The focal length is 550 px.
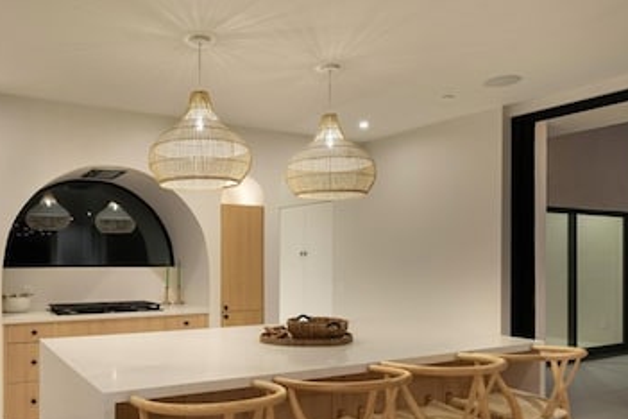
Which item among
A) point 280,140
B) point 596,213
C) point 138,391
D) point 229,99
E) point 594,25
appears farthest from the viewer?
point 596,213

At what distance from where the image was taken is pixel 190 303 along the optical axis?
5.38 metres

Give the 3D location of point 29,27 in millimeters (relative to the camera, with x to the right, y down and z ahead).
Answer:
(-1574, -1010, 2957)

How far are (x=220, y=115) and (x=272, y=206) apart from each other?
3.50 feet

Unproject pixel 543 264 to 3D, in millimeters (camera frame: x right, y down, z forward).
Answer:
(1885, 484, 5061)

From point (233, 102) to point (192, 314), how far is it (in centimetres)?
192

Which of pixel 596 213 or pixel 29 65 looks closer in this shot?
pixel 29 65

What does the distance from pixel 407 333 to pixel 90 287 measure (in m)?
3.19

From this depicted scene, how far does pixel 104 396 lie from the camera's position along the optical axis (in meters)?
1.75

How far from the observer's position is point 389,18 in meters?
3.19

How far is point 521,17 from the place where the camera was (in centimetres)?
330

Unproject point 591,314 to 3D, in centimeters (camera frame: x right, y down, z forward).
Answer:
(348, 138, 774)

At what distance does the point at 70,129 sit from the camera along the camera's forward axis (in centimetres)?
440

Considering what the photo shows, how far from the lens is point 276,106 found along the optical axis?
4.79 meters

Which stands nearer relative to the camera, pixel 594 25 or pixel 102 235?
pixel 594 25

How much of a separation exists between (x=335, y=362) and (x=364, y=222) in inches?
154

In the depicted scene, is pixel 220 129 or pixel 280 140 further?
pixel 280 140

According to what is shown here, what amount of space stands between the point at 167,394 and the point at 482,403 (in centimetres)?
143

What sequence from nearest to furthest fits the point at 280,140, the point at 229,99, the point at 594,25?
1. the point at 594,25
2. the point at 229,99
3. the point at 280,140

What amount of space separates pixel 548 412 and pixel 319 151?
1.82 metres

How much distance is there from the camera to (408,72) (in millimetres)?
4099

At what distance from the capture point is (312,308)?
720 centimetres

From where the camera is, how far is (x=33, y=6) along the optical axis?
8.93 feet
